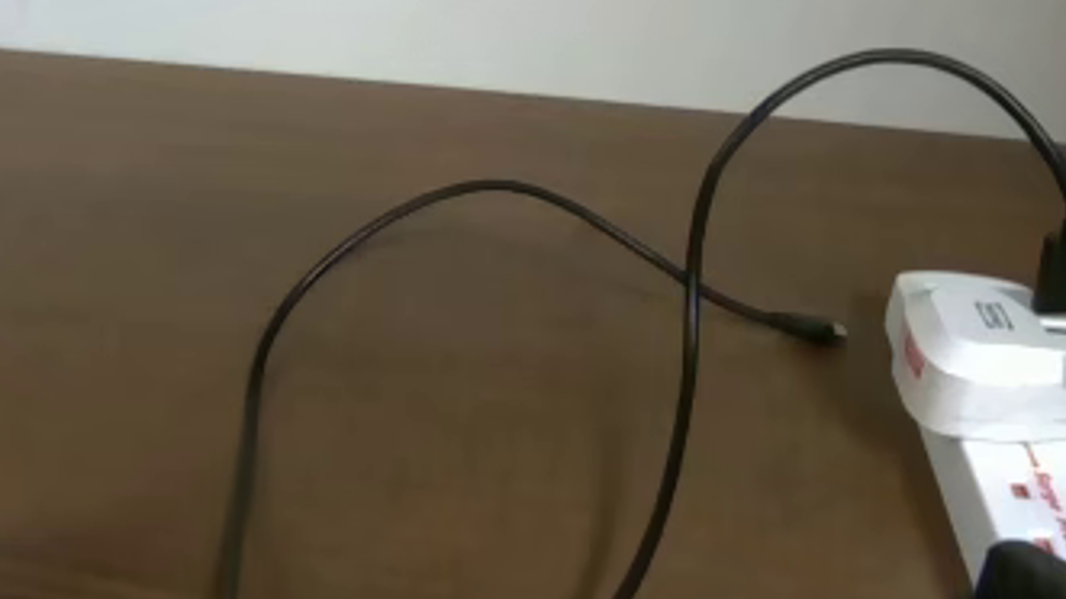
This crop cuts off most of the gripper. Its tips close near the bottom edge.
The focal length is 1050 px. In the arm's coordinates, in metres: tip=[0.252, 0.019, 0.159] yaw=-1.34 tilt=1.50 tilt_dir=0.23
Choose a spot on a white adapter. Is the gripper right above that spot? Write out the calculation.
White adapter: at (1019, 381)
Where the gripper would land: below the image
Offset right in the image ~ 0.175 m
Offset up in the image ~ 0.197 m
Image right, in the arm's axes = (cos(yaw), sin(yaw)) = (cos(-1.34), sin(-1.34)) = (0.229, -0.973)
Image up, in the arm's axes = (-sin(yaw), cos(yaw)) = (0.973, 0.229)
Move = offset right * image right + offset up * image up = 0.175 * (0.229, -0.973) + 0.197 * (0.973, 0.229) = (0.232, -0.125) m
Goal = tip + move = (0.252, 0.019) + (0.232, -0.125) = (0.484, -0.106) m
Length of the move = sqrt(0.232**2 + (-0.125)**2) = 0.264 m
Lined up (within 0.02 m)? 0.264 >= 0.02, so no
